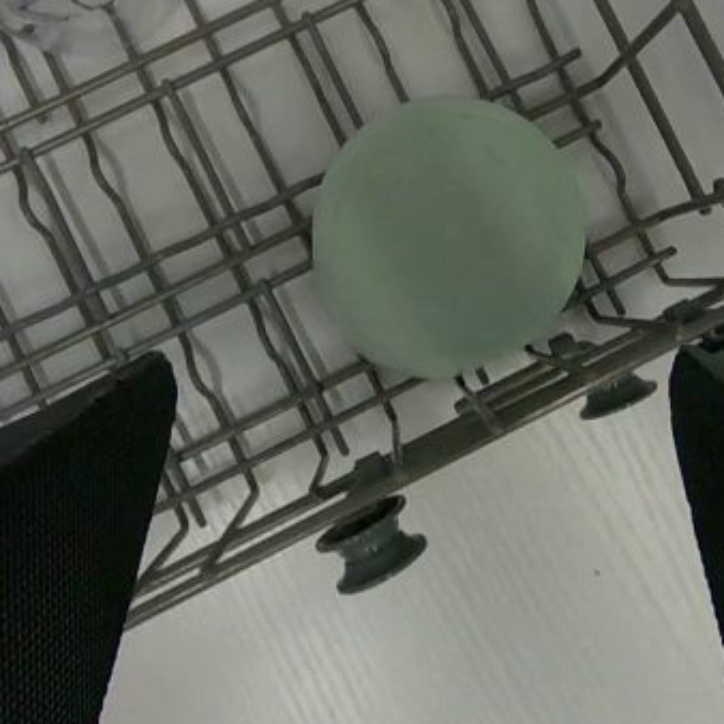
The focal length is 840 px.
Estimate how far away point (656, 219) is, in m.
0.32
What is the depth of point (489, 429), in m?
0.23
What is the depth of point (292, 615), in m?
0.32
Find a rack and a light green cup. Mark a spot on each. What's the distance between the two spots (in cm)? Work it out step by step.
Rack: pixel (103, 215), depth ≈ 31.9 cm
Light green cup: pixel (450, 221), depth ≈ 18.3 cm
Offset in the image plane ≈ 12.8 cm
Depth offset = 31.9 - 18.3 = 13.6 cm
Total distance = √(offset in the image plane² + depth offset²) = √(12.8² + 13.6²) = 18.7 cm
